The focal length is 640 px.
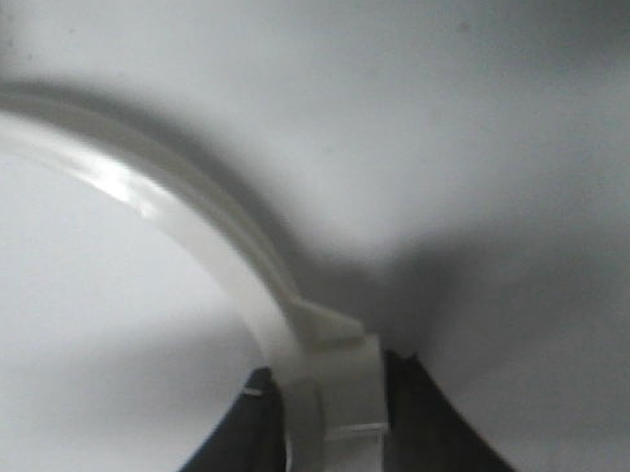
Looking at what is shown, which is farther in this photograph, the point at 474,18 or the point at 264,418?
the point at 474,18

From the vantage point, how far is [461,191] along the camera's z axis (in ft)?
0.403

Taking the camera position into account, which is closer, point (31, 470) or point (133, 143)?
point (133, 143)

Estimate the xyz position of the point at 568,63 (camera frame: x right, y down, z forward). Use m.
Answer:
(0.046, -0.031, 0.116)

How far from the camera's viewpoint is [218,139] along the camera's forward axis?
4.80 inches

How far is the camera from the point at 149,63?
119mm

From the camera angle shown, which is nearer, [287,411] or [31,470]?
[287,411]

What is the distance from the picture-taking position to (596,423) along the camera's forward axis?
0.442 feet

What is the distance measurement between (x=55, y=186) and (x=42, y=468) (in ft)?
0.209

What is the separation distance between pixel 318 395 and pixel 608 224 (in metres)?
0.065

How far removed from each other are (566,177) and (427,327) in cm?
4.0

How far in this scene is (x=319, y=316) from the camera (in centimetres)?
11.4

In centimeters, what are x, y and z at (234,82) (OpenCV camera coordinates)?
(-1.5, -2.8, 11.9)

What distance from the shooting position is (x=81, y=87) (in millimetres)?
120

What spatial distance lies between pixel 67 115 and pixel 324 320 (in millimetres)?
57

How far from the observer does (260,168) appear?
12.3 cm

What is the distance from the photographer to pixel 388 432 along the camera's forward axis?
0.111 m

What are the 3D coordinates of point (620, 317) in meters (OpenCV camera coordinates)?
(0.061, 0.016, 0.128)

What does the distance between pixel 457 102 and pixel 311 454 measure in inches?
2.71

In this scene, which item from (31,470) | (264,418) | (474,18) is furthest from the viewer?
(31,470)

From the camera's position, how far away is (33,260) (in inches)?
5.13

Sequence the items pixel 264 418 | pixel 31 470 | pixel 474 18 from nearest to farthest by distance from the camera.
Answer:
1. pixel 264 418
2. pixel 474 18
3. pixel 31 470

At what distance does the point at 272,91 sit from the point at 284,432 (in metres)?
0.061
